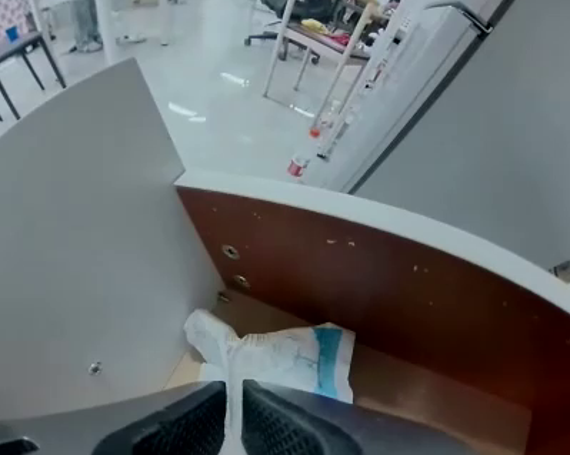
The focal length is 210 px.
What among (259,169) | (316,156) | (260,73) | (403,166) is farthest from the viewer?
(260,73)

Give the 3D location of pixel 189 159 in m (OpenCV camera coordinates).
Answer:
(-0.425, -0.332, 0.936)

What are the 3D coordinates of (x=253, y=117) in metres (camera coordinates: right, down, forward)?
(-0.165, -0.668, 1.275)

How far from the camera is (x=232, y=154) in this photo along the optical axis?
104.3 cm

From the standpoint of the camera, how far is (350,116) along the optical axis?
3.216ft

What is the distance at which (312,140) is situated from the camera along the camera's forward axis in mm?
1358

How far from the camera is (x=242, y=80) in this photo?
1.504 metres

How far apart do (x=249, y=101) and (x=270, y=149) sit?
471mm

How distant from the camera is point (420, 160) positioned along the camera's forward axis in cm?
43.7

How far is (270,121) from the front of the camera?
131.3 centimetres

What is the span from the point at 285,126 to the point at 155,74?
981 millimetres

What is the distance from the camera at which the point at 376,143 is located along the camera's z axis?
45.2cm

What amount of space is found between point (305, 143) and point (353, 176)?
86.7cm

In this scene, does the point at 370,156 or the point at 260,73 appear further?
the point at 260,73

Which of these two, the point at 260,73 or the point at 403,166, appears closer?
the point at 403,166

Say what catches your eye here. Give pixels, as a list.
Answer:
- open desk drawer [442, 320]

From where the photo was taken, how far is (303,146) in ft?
4.234

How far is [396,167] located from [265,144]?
83.7 cm
